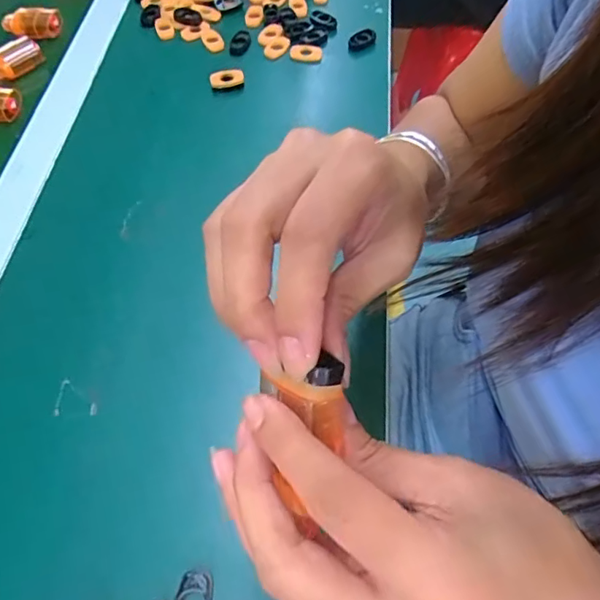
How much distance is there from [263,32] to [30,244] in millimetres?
325

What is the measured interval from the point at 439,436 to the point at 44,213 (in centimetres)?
37.2

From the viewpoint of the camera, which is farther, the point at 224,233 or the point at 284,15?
the point at 284,15

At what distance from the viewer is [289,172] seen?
16.9 centimetres

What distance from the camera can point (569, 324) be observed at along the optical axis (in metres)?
0.224

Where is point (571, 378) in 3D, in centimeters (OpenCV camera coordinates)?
(11.8, 3.4, 22.6)

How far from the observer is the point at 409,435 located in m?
0.436

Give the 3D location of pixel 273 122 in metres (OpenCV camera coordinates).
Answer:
(-0.027, -0.179, 0.501)

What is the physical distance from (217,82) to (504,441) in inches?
15.80

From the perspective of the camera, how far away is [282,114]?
0.504 m

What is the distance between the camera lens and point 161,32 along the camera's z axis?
0.530 meters

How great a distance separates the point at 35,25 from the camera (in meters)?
0.534

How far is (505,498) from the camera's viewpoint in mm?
171

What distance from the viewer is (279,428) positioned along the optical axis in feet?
0.521

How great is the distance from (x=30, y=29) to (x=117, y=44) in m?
0.106

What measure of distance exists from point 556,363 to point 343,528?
140 mm

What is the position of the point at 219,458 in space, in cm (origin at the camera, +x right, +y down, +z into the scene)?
(-3.0, 5.9, 19.2)

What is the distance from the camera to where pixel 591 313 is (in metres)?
0.218

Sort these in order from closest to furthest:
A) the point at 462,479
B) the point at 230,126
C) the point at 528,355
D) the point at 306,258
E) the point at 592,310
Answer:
the point at 306,258 → the point at 462,479 → the point at 592,310 → the point at 528,355 → the point at 230,126

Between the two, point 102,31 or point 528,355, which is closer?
point 528,355

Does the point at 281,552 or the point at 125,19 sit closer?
the point at 281,552

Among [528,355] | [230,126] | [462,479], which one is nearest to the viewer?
[462,479]

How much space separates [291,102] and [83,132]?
0.203 meters
